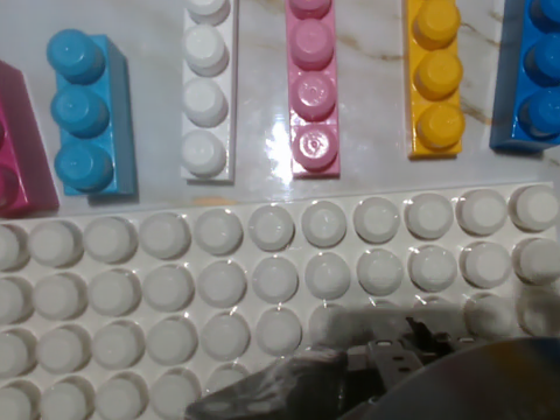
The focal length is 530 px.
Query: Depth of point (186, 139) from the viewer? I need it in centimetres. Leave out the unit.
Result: 31.7
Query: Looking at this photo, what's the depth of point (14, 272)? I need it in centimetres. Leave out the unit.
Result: 32.8
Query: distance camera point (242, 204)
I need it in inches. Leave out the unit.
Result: 13.0
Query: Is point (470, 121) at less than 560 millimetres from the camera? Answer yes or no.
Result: Yes
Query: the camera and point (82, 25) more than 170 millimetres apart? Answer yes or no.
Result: Yes
